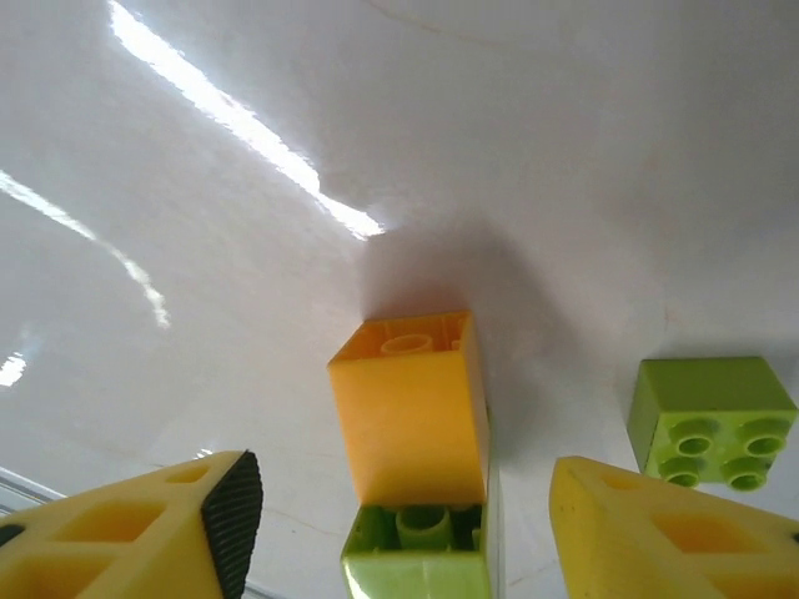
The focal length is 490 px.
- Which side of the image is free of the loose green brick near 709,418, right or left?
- left
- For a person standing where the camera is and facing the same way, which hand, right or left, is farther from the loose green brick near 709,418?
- left
